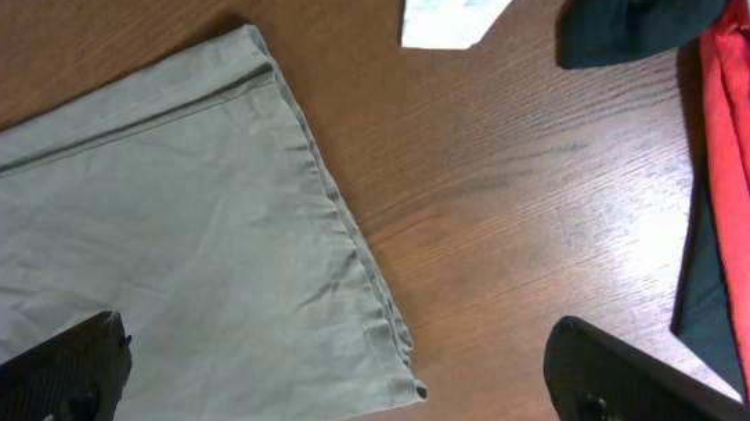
From the hand's current position, the khaki fabric near (148, 207) is to the left.
Along where the gripper points, the separation between its tips and the khaki fabric near (148, 207) is 8.2 inches.
